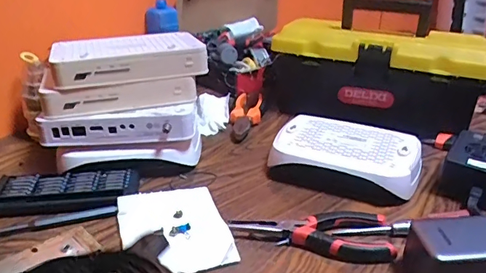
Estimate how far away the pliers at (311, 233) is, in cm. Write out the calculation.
Opposite edges: (227, 223), (385, 222)
True size parallel to the image plane ≈ 16.0 cm
Size in the image = √((385 - 227)² + (223 - 222)²) = 158 px
Focal length ≈ 450 px
Distance = focal length × true size / size in the image = 450 × 16.0 / 158 = 45.6 cm
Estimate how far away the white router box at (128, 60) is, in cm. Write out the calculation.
Opposite edges: (50, 66), (206, 51)
True size parallel to the image plane ≈ 19.3 cm
Size in the image = √((206 - 50)² + (66 - 51)²) = 157 px
Distance = focal length × true size / size in the image = 450 × 19.3 / 157 = 55.3 cm
